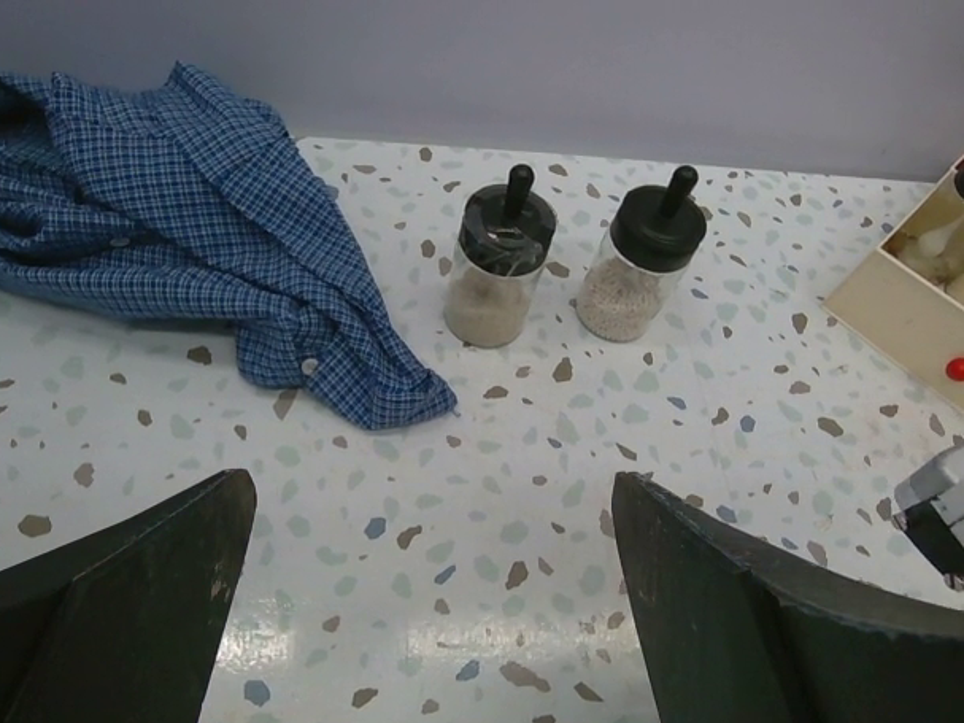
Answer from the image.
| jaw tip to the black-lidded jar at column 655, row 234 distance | 32.4 cm |
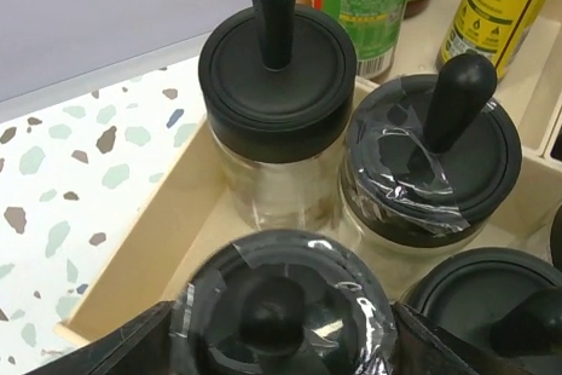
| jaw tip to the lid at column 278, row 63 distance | 9.4 cm |
